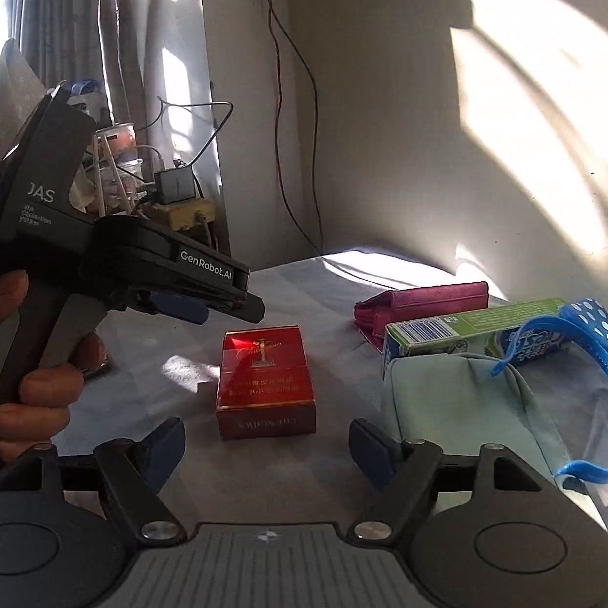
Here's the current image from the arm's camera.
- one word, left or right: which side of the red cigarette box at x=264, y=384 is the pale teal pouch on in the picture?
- right
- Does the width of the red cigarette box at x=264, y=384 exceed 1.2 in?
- yes
